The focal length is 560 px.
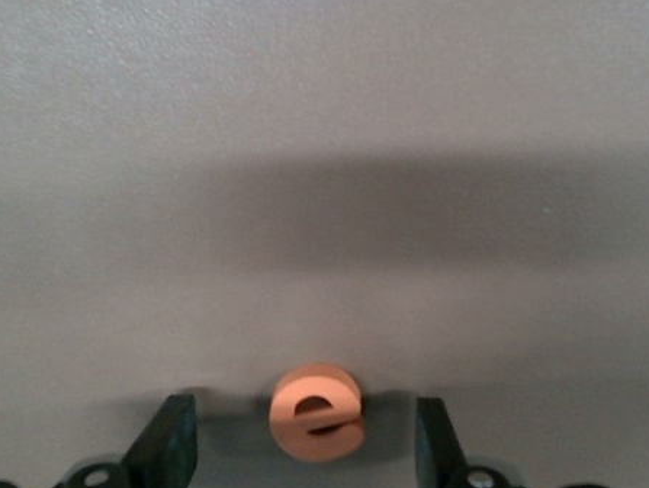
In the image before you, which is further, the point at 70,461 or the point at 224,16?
the point at 70,461

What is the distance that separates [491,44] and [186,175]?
85 mm

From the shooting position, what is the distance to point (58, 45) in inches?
5.53

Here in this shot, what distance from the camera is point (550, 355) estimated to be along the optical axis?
0.515 ft

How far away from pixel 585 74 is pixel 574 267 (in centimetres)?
5.1

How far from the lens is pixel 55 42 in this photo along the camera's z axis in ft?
0.460

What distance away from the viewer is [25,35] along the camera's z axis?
14.0 centimetres

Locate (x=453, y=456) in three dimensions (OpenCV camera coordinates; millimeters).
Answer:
(29, 47, 125)

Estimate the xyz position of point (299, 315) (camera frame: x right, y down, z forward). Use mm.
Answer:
(-7, 20, 155)

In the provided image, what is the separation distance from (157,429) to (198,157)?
2.68 inches

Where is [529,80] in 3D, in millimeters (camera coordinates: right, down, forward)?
(53, -42, 141)

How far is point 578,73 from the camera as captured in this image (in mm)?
140

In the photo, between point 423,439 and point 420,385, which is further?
point 420,385

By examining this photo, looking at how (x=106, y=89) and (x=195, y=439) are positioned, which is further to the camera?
(x=195, y=439)

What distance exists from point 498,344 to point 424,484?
0.141ft

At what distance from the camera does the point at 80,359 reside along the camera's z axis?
0.521 feet

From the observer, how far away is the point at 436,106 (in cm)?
14.2

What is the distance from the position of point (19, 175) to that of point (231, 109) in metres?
0.058

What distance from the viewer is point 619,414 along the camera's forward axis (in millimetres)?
161

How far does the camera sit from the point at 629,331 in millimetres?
155

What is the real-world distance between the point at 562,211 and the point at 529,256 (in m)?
0.015
